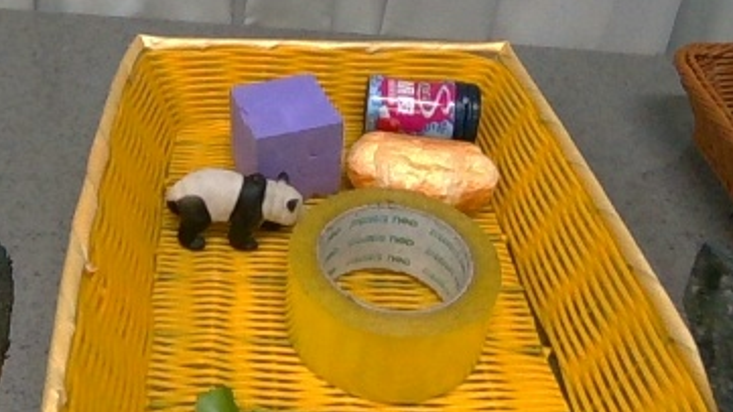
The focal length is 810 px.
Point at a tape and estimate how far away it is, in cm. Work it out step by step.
Position in the image: (378, 352)
Edge pixels: (289, 264), (487, 325)
Size in the image = sqrt((487 - 289)**2 + (325 - 264)**2) = 207 px
Real size ~ 10.1 cm
Distance from the camera = focal length * real size / size in the image = 810 * 10.1 / 207 = 39.5 cm
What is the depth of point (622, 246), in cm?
41.2
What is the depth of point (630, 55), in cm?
74.3
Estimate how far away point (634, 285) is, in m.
0.398
